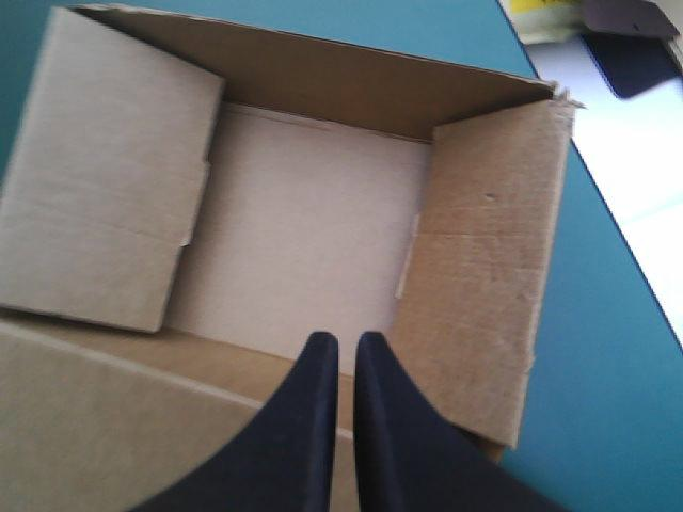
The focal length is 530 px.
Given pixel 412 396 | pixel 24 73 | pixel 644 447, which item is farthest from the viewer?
pixel 24 73

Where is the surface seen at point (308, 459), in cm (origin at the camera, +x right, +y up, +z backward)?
(-0.4, -3.1, -7.1)

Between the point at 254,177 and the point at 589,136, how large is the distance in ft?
0.796

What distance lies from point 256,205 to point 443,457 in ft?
1.079

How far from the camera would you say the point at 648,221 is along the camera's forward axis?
0.361m

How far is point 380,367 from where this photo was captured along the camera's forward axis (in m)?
0.100

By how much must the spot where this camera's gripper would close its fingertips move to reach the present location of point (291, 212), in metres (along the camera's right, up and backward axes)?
(-0.037, 0.045, -0.262)

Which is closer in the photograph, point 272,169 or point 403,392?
point 403,392

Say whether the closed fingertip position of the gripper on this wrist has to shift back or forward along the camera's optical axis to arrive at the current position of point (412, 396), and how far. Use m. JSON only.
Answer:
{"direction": "back", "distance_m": 0.032}

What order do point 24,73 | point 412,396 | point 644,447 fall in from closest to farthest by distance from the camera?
point 412,396, point 644,447, point 24,73

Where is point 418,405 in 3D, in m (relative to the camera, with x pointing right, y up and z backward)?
(0.013, -0.029, -0.087)

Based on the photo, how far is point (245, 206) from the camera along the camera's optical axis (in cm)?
38.9

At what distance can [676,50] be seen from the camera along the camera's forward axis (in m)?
0.382

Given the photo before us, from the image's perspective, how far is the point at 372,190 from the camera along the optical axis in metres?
0.380

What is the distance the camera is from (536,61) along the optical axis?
393mm

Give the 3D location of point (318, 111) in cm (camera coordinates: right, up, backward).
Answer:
(-1.5, 8.4, -37.1)

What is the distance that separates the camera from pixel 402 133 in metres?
0.374

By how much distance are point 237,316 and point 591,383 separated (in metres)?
0.242

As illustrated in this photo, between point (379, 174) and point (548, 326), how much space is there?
0.154 m

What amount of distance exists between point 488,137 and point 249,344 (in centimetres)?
21.2

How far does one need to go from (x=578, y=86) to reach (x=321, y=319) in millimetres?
250

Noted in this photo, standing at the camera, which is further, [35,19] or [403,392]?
[35,19]

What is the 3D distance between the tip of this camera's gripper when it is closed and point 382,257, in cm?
25.1

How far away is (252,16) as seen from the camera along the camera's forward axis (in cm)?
42.3

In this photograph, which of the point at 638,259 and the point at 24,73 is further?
the point at 24,73

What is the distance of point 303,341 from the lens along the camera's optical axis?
36.8 centimetres

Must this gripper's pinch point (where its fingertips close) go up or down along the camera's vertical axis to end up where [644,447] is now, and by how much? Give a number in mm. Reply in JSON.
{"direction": "down", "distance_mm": 104}
